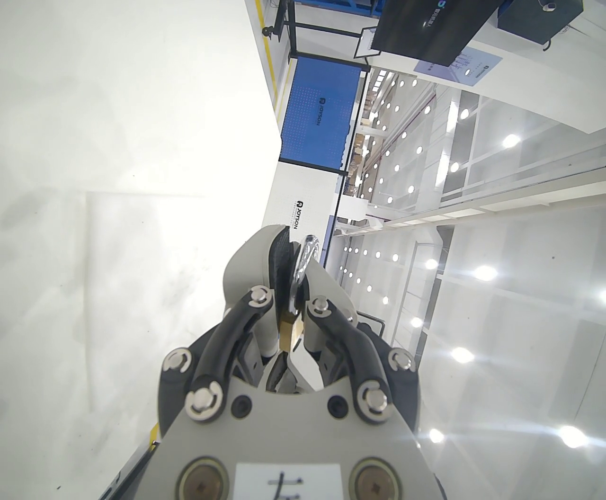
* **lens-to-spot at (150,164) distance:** 0.18 m.
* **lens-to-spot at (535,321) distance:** 4.33 m.
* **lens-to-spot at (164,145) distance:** 0.20 m.
